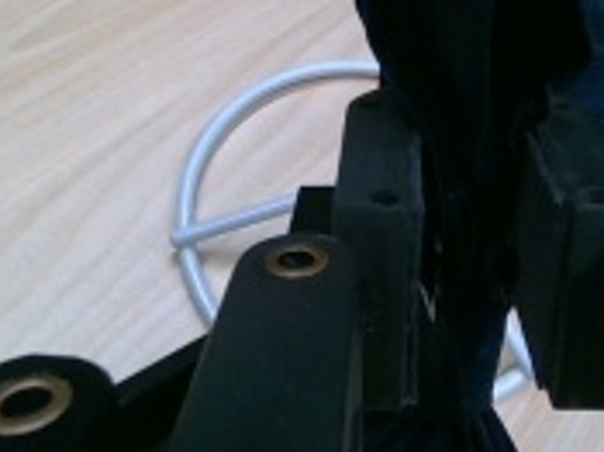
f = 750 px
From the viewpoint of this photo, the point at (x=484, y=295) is 102 mm away.
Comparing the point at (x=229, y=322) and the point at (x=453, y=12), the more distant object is the point at (x=453, y=12).
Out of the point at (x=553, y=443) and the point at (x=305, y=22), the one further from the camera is the point at (x=305, y=22).
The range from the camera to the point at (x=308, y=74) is 278 mm.
